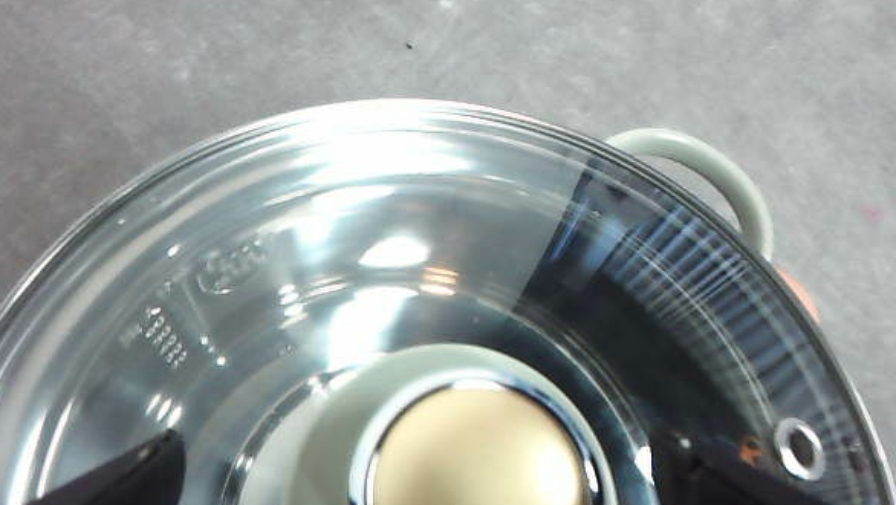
With the gripper as reference, the gold-capped knob at (x=476, y=499) sits to the right.
